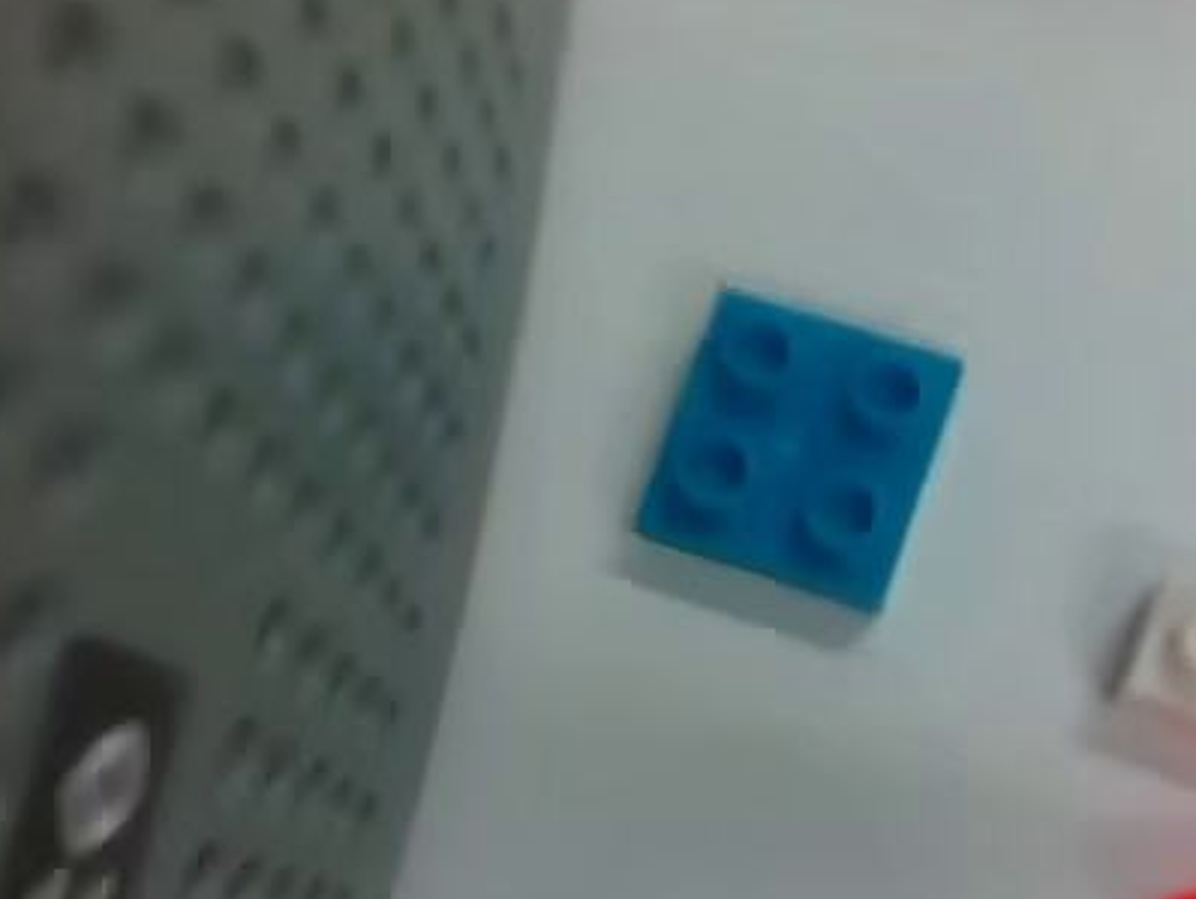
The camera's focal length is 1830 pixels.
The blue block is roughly 1.2in across.
